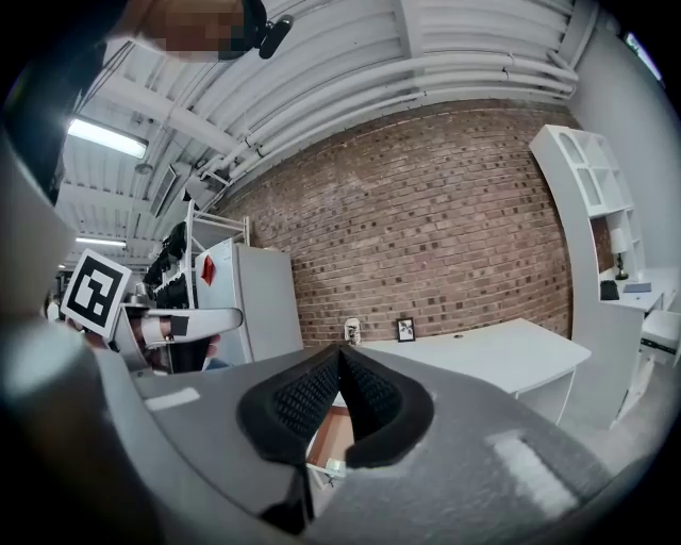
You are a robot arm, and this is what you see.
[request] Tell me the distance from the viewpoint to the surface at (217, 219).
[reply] 123.6cm
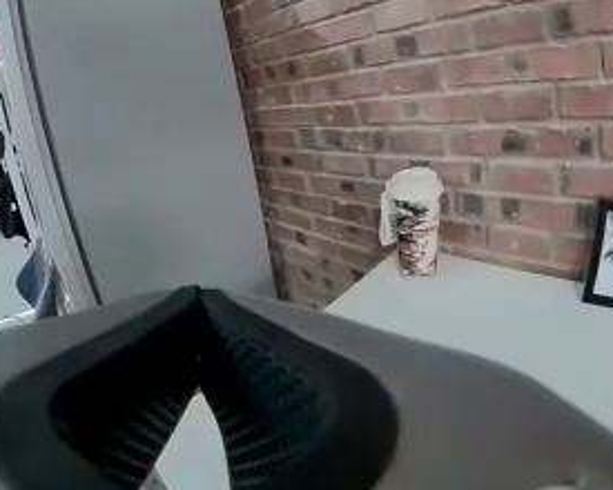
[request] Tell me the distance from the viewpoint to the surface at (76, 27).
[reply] 44.2cm
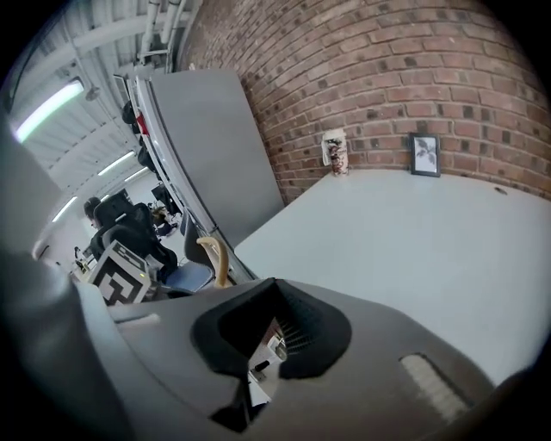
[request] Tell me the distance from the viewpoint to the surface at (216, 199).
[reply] 61.6cm
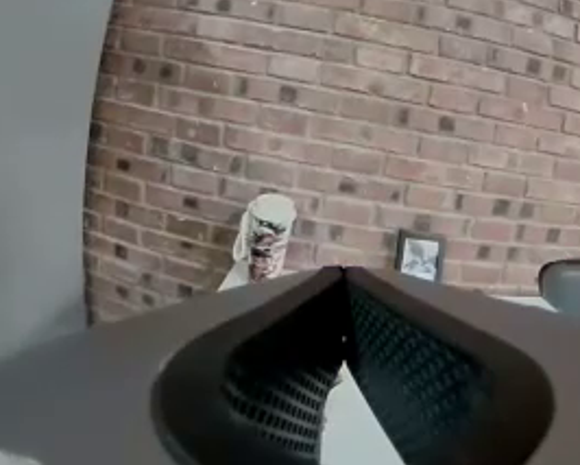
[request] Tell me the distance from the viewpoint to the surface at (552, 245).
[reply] 72.9cm
